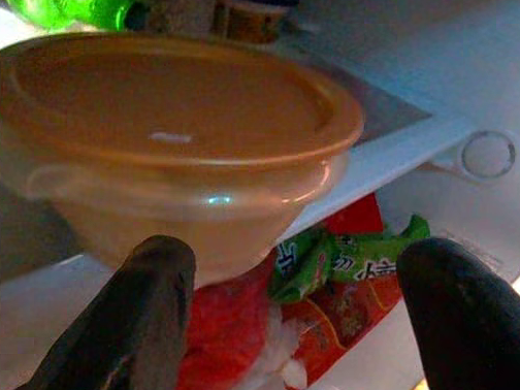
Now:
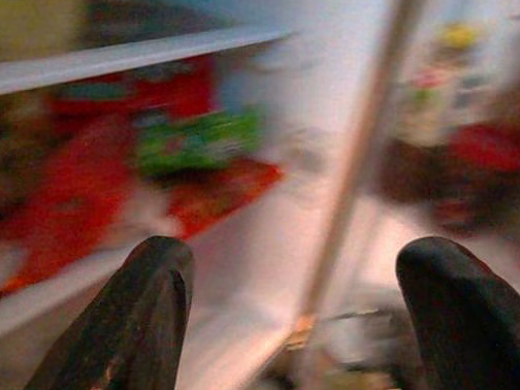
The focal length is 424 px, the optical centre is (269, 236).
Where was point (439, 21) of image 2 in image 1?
out of view
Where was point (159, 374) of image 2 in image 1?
on the gripper
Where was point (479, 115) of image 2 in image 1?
out of view
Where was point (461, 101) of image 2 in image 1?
out of view
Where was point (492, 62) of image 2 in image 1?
out of view
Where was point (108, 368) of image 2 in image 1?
on the gripper
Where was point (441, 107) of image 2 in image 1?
out of view
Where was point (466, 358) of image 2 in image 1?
on the gripper
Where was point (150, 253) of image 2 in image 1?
on the gripper
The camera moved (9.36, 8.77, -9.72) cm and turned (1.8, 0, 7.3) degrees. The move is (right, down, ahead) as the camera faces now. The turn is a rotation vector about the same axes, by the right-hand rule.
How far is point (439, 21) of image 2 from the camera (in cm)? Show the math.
Match in image 1: out of view, so can't triangulate
Depth by eye ≈ 42.6 cm
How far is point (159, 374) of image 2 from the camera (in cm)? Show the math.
Match in image 1: it moves with the camera, so can't triangulate
Depth by eye ≈ 7.4 cm
